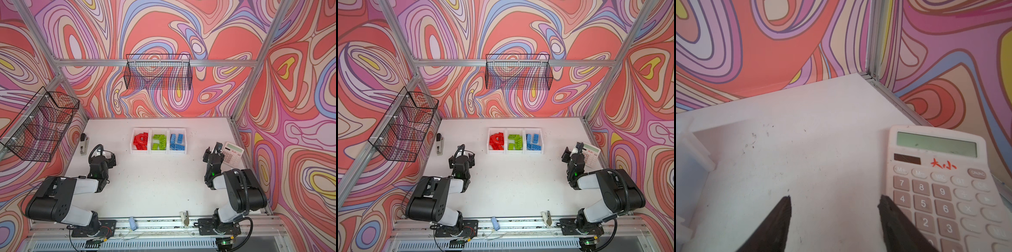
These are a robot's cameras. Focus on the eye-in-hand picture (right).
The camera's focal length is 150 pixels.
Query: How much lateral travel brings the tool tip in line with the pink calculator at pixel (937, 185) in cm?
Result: Right: 12.5cm
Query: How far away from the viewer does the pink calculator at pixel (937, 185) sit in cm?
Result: 17.2cm
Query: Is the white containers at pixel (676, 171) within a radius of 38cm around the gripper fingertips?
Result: Yes
